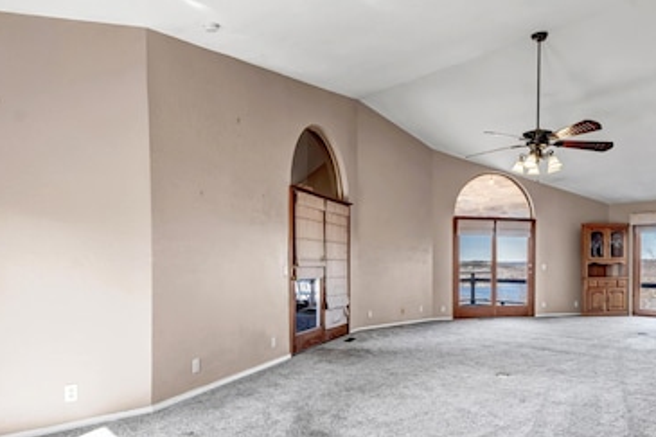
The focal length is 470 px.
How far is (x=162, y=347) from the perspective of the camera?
400cm

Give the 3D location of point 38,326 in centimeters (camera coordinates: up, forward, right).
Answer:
(-78, 356, -193)

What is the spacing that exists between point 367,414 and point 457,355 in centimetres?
244

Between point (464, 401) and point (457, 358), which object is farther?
point (457, 358)

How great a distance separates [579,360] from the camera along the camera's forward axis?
4950 mm

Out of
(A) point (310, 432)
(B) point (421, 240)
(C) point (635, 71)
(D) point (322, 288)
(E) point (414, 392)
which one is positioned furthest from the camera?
(B) point (421, 240)

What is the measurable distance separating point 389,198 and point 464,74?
2.49m

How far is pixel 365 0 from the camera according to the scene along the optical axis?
158 inches

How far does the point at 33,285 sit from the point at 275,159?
270 centimetres

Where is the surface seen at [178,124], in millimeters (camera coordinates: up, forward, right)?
(744, 4368, -1186)

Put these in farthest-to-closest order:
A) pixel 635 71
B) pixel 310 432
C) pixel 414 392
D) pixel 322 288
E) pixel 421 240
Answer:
pixel 421 240 → pixel 322 288 → pixel 635 71 → pixel 414 392 → pixel 310 432

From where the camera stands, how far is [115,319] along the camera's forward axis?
12.5 ft

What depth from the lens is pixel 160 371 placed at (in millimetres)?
3957

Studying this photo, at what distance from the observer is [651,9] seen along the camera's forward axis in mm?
4131

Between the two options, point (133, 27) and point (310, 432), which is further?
point (133, 27)

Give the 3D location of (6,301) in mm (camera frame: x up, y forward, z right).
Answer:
(-586, 3494, -2072)

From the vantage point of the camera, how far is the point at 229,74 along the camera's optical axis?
197 inches

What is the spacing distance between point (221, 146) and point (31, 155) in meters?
1.57

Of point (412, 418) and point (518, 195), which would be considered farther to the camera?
point (518, 195)

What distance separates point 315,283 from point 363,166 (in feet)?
6.78

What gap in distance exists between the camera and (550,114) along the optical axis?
245 inches

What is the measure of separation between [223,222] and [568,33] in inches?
154

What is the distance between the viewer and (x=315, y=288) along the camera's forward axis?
650 centimetres
